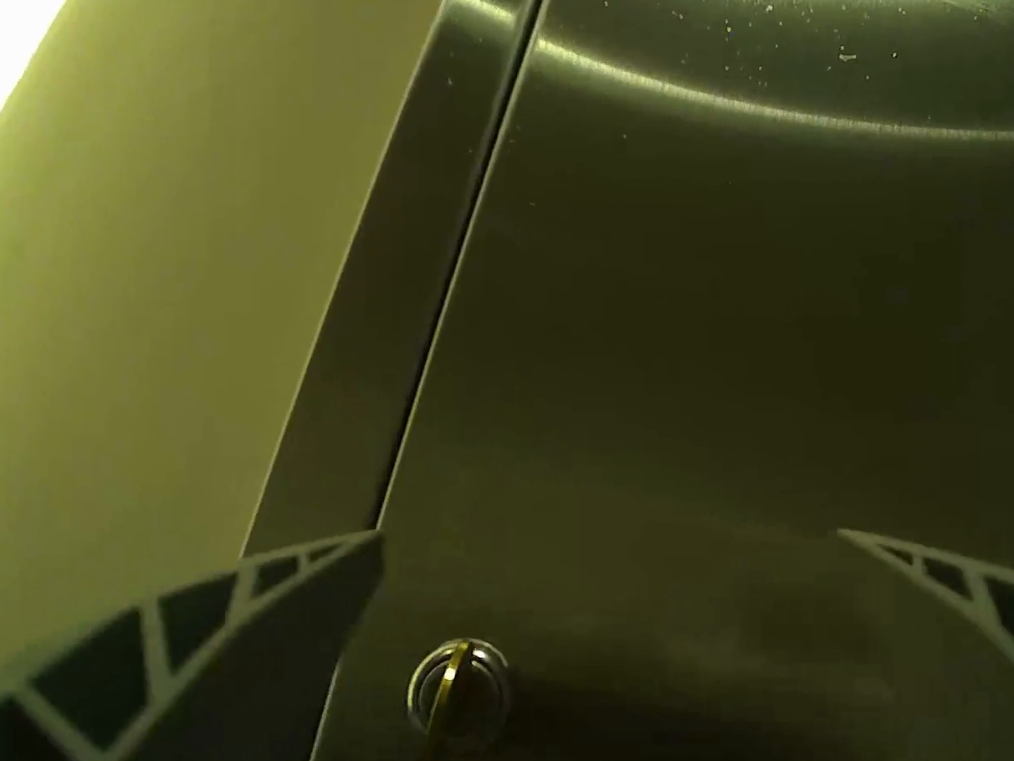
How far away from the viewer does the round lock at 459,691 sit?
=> 151 millimeters.
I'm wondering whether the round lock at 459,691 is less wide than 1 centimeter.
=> No.
